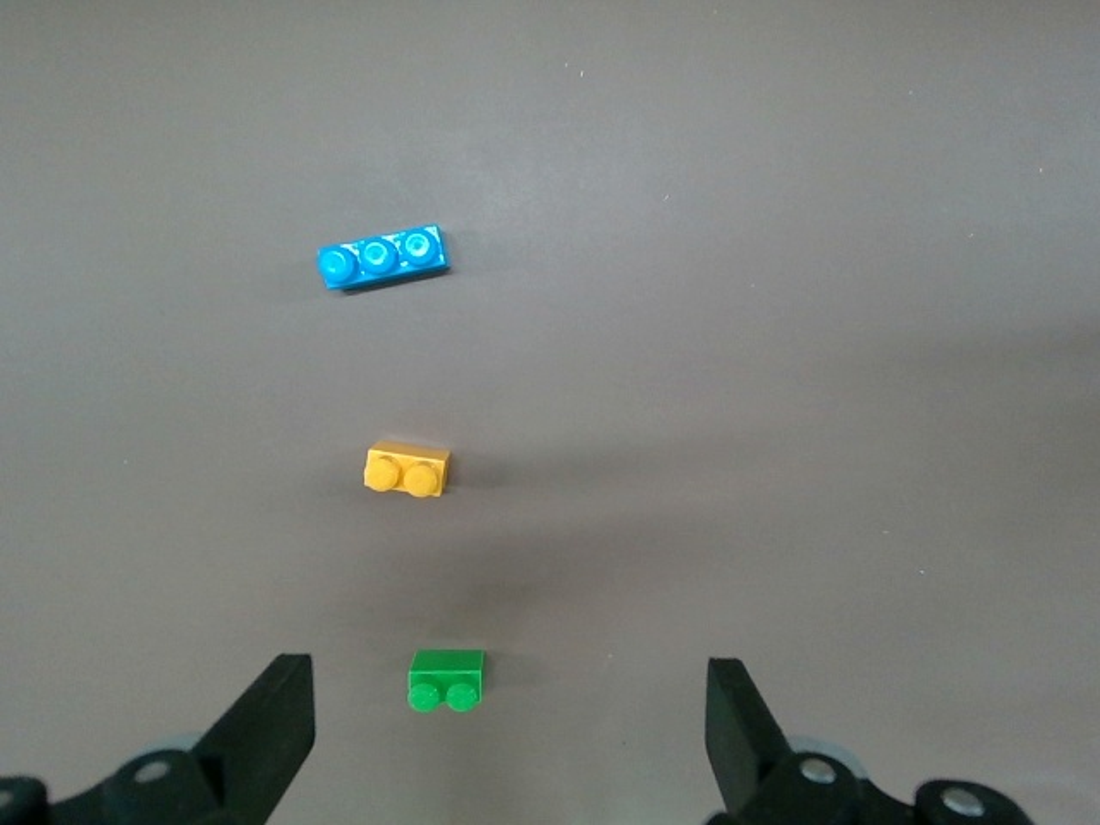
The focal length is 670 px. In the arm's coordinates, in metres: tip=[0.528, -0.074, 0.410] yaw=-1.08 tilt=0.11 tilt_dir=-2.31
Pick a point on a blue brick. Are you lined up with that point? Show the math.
Blue brick: at (409, 253)
Going straight down, the gripper lands at: (525, 401)
Offset right in the image ≈ -0.085 m
Offset up in the image ≈ 0.124 m
Image right, in the arm's axes = (cos(yaw), sin(yaw)) = (cos(-1.08), sin(-1.08)) = (0.471, -0.882)
Image up, in the arm's axes = (-sin(yaw), cos(yaw)) = (0.882, 0.471)
Move = offset right * image right + offset up * image up = -0.085 * (0.471, -0.882) + 0.124 * (0.882, 0.471) = (0.069, 0.133) m
New position = tip + move = (0.528, -0.074) + (0.069, 0.133) = (0.597, 0.059) m
Distance to move = sqrt(0.069^2 + 0.133^2) = 0.150 m
Lined up (within 0.02 m)? 0.150 >= 0.02, so no
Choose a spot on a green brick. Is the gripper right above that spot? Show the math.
Green brick: at (449, 678)
Going straight down, the gripper lands at: (525, 401)
Offset right in the image ≈ -0.074 m
Offset up in the image ≈ -0.234 m
Image right, in the arm's axes = (cos(yaw), sin(yaw)) = (cos(-1.08), sin(-1.08)) = (0.471, -0.882)
Image up, in the arm's axes = (-sin(yaw), cos(yaw)) = (0.882, 0.471)
Move = offset right * image right + offset up * image up = -0.074 * (0.471, -0.882) + (-0.234) * (0.882, 0.471) = (-0.241, -0.045) m
New position = tip + move = (0.528, -0.074) + (-0.241, -0.045) = (0.287, -0.119) m
Distance to move = sqrt((-0.241)^2 + (-0.045)^2) = 0.245 m
Lined up (within 0.02 m)? 0.245 >= 0.02, so no
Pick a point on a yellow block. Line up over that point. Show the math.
Yellow block: at (406, 468)
Going straight down, the gripper lands at: (525, 401)
Offset right in the image ≈ -0.098 m
Offset up in the image ≈ -0.045 m
Image right, in the arm's axes = (cos(yaw), sin(yaw)) = (cos(-1.08), sin(-1.08)) = (0.471, -0.882)
Image up, in the arm's axes = (-sin(yaw), cos(yaw)) = (0.882, 0.471)
Move = offset right * image right + offset up * image up = -0.098 * (0.471, -0.882) + (-0.045) * (0.882, 0.471) = (-0.086, 0.065) m
New position = tip + move = (0.528, -0.074) + (-0.086, 0.065) = (0.442, -0.009) m
Distance to move = sqrt((-0.086)^2 + 0.065^2) = 0.108 m
Lined up before the move (within 0.02 m)? 0.108 >= 0.02, so no
